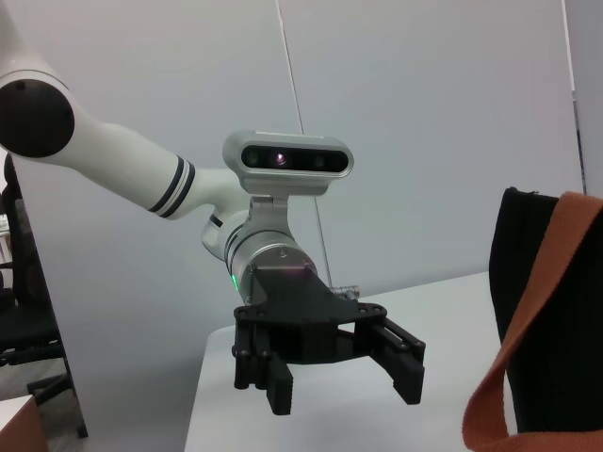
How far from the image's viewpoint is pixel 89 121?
1.587 ft

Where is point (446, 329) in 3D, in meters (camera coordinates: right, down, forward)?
(0.160, 0.118, 0.663)

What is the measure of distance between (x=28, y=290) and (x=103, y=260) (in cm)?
148.9

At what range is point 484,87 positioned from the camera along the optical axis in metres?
0.818

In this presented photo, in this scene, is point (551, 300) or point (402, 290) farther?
point (402, 290)

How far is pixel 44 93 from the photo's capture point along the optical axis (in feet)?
1.434

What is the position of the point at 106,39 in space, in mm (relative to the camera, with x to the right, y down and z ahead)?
(-259, -244, 744)

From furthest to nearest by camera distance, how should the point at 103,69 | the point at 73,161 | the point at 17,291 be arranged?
1. the point at 17,291
2. the point at 103,69
3. the point at 73,161

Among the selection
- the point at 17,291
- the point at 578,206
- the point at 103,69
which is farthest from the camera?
the point at 17,291

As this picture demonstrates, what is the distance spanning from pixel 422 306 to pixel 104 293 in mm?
440

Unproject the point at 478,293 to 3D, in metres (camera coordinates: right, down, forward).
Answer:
(0.228, 0.088, 0.768)

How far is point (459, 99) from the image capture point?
2.678ft

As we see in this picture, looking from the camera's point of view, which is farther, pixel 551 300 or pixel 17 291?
pixel 17 291

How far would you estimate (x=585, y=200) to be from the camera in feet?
0.910

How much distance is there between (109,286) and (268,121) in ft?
1.055

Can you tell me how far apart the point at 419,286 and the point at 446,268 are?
0.174 feet

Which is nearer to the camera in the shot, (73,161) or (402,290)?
(73,161)

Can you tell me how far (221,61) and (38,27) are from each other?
23.2 centimetres

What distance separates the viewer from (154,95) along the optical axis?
0.764 meters

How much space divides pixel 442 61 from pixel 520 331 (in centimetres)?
59.0

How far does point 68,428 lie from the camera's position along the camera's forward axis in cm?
200.6

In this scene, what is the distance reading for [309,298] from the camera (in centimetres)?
36.2

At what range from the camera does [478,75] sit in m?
0.814
